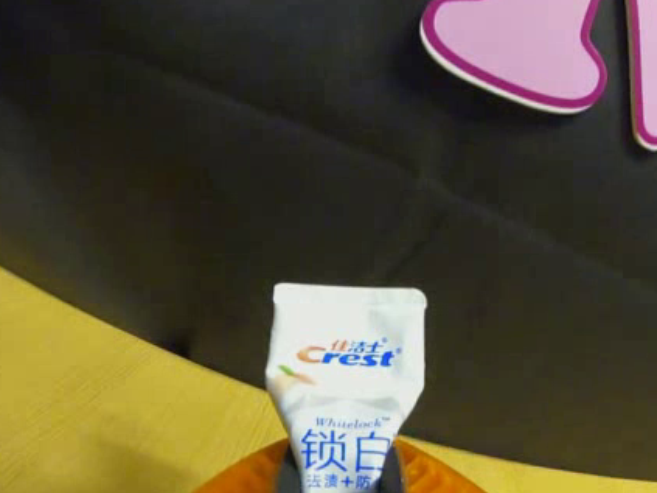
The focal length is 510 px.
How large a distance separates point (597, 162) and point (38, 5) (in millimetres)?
392

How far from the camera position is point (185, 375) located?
37.1 cm

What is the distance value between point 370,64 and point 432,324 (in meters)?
0.192

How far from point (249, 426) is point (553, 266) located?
0.812ft

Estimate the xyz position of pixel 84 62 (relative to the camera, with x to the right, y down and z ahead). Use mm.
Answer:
(-164, -137, 284)

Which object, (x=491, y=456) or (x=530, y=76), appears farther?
(x=491, y=456)

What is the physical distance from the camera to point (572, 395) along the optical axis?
33.0 cm

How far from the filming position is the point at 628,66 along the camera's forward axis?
9.43 inches

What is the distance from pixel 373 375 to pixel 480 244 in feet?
0.610

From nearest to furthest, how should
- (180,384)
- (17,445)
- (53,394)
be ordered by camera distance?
(17,445)
(53,394)
(180,384)

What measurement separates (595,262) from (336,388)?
0.762ft

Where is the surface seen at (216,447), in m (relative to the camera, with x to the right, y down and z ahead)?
(-0.077, 0.155, 0.308)

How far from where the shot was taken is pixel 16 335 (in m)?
0.329

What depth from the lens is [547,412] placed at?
340 mm

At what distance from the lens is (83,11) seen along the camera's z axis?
268mm

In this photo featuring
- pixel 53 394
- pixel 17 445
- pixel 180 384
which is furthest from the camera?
pixel 180 384

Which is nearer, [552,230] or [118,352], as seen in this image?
[552,230]

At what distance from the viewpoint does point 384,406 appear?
5.15 inches

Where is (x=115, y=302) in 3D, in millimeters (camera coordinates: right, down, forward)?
(-169, 51, 369)

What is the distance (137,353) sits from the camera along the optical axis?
37.4 cm

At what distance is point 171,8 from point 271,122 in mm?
105

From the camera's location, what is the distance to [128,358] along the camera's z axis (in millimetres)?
363

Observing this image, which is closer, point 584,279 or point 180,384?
point 584,279
